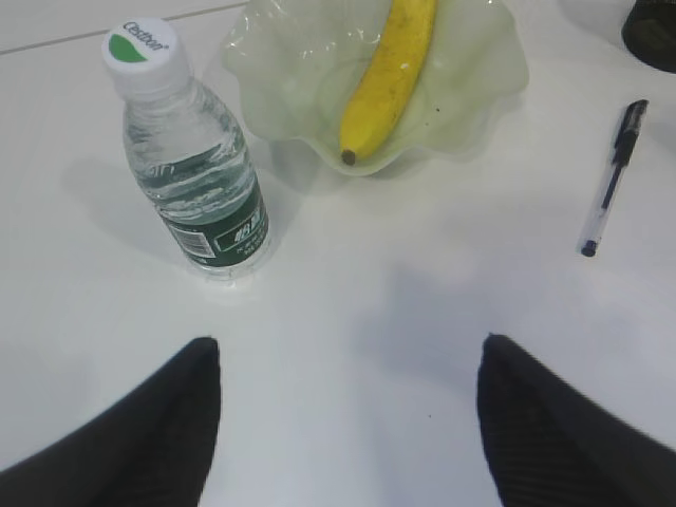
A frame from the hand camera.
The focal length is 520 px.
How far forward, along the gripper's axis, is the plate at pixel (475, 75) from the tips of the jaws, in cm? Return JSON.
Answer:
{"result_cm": 32.1}
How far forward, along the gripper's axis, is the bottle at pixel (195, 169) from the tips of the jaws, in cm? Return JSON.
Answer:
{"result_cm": 14.2}
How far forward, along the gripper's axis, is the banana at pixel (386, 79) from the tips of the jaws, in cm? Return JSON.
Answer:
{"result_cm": 30.2}
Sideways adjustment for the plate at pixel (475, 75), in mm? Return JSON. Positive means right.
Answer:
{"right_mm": 101}
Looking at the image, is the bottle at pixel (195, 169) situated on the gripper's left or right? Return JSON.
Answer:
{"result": "left"}
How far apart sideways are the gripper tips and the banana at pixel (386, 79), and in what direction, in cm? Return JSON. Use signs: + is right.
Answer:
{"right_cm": 3.1}
